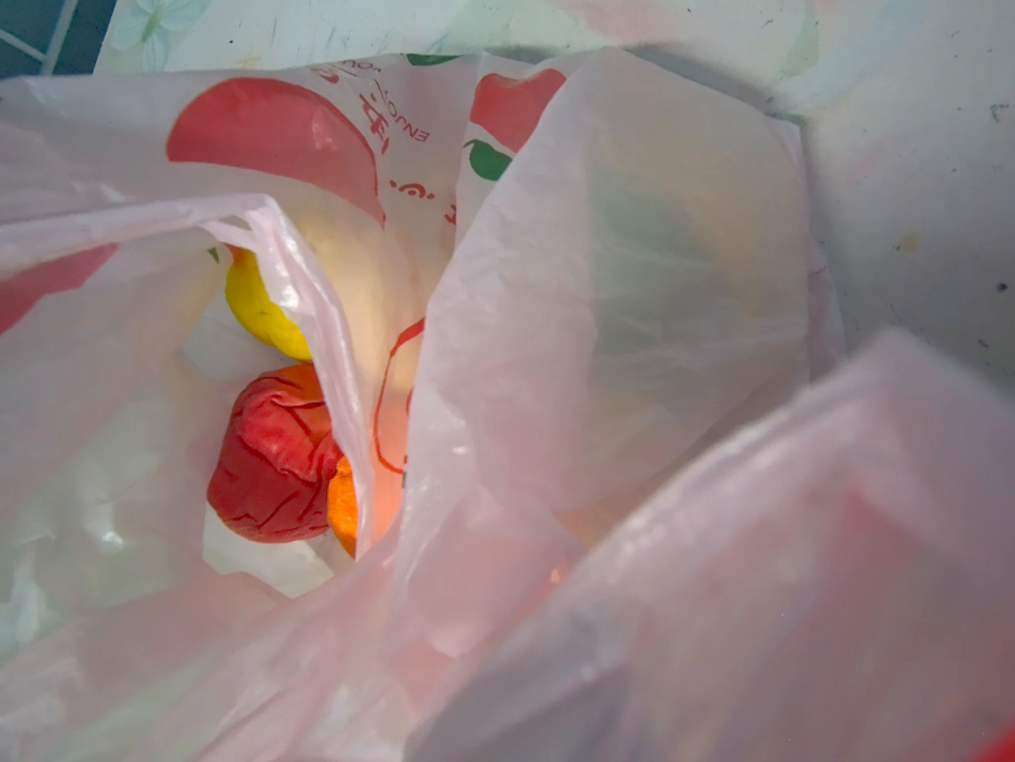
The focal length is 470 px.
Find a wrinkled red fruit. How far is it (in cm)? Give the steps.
Location: (278, 460)
Edges: (223, 440), (337, 464)
Size in the image = √((337 − 223)² + (464 − 440)²) = 116 px
Physical size ≈ 5.0 cm
Depth = focal length × physical size / size in the image = 470 × 5.0 / 116 = 20.3 cm
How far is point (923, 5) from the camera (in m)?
0.19
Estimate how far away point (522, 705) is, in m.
0.10
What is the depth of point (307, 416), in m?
0.20
